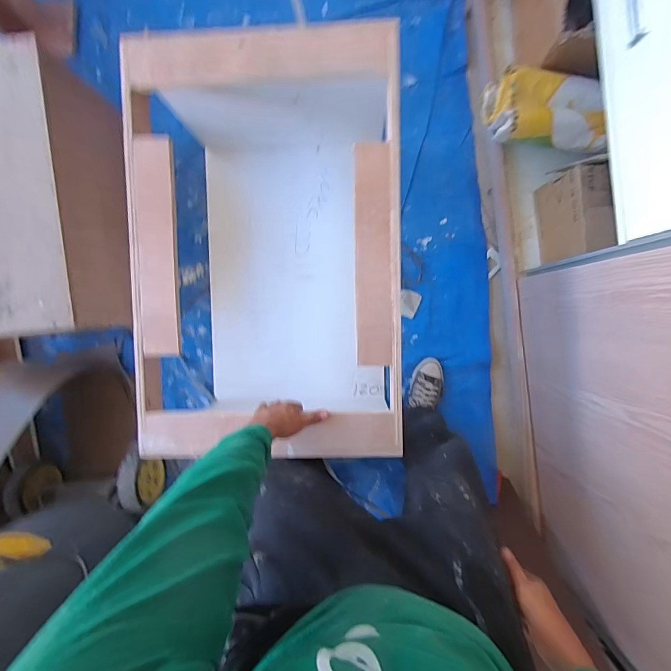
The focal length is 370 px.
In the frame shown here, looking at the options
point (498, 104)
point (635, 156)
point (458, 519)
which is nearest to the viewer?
point (458, 519)

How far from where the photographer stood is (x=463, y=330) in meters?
1.24

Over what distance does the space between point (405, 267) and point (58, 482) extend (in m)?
1.38

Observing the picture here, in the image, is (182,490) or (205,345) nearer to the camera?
(182,490)

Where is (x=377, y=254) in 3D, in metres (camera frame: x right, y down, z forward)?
(0.086, -0.164, 0.747)

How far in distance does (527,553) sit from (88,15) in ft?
7.11

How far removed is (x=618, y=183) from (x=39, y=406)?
5.180 feet

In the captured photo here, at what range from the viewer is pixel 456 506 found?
0.63 meters

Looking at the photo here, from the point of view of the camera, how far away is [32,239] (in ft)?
2.79

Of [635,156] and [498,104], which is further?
[498,104]

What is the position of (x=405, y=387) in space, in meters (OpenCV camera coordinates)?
(0.237, 0.177, 1.245)

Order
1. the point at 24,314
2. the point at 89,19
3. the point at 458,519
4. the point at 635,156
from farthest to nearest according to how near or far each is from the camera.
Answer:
the point at 89,19 > the point at 24,314 > the point at 635,156 > the point at 458,519

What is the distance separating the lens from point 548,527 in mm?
1114

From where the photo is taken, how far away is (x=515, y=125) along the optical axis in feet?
3.15

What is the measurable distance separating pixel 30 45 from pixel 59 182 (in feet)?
0.96

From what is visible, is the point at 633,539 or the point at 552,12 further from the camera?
the point at 552,12

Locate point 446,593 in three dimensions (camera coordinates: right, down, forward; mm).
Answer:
(159, 368, 525)

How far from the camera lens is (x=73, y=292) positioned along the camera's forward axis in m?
0.89

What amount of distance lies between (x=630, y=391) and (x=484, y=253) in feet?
2.08

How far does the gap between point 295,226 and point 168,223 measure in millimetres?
518

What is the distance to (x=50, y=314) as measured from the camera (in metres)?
0.89

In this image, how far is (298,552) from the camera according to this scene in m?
0.54

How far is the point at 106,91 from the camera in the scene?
117.0 centimetres
